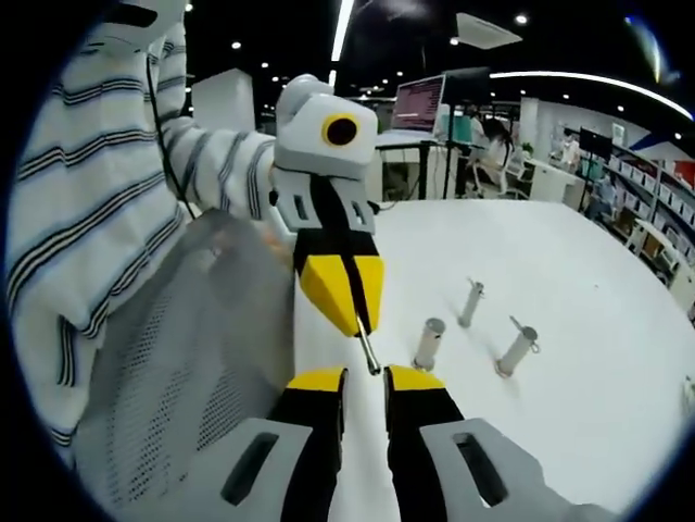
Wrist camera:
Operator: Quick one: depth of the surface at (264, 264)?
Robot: About 310 mm
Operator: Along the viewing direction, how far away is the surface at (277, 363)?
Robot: About 241 mm
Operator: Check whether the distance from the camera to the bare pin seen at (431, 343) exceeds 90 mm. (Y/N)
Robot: Y
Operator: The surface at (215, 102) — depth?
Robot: About 2776 mm
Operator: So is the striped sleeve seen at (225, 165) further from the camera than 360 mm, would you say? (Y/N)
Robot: N
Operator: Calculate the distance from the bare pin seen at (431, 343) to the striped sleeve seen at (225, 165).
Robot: About 298 mm
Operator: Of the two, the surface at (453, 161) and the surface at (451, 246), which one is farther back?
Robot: The surface at (453, 161)
